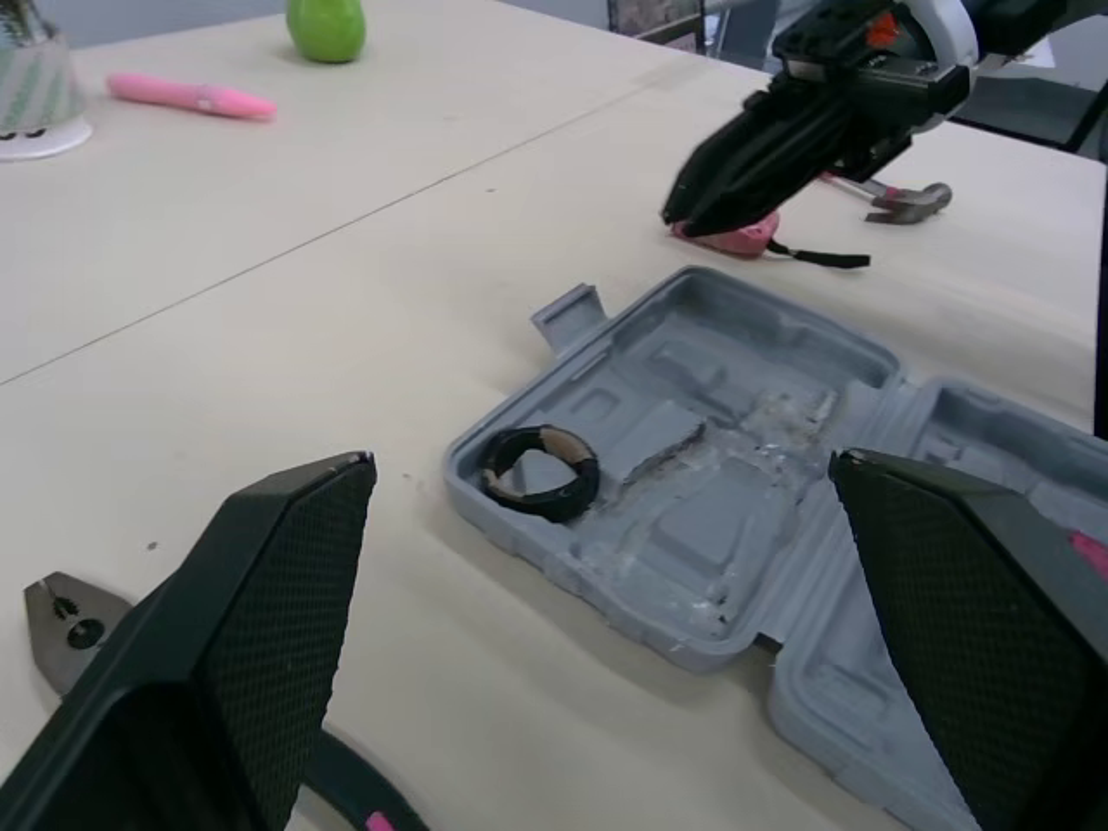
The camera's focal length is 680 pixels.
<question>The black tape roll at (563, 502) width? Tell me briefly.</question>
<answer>0.044 metres wide.</answer>
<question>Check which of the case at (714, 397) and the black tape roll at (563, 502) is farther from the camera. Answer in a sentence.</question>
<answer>The case, it's more distant.</answer>
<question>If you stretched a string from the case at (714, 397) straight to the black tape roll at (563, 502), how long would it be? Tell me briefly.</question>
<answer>Roughly 0.095 metres.</answer>
